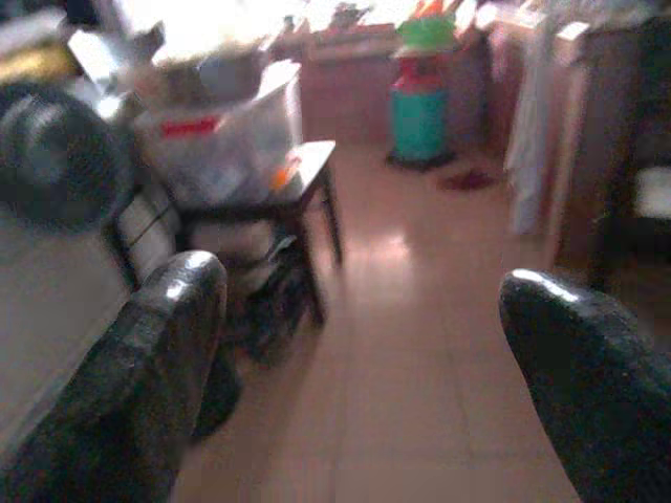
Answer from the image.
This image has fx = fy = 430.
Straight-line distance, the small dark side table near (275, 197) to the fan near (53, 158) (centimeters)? About 45.8cm, straight-line.
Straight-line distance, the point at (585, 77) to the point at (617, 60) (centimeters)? About 6.7cm, straight-line.
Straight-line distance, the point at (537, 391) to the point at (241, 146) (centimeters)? About 93.1cm, straight-line.
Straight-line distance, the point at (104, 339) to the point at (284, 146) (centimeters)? About 111.5cm, straight-line.
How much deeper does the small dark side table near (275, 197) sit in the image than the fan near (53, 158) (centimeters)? Looks like 34.7cm.
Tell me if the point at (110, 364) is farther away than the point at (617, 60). No.
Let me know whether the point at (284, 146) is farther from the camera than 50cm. Yes.
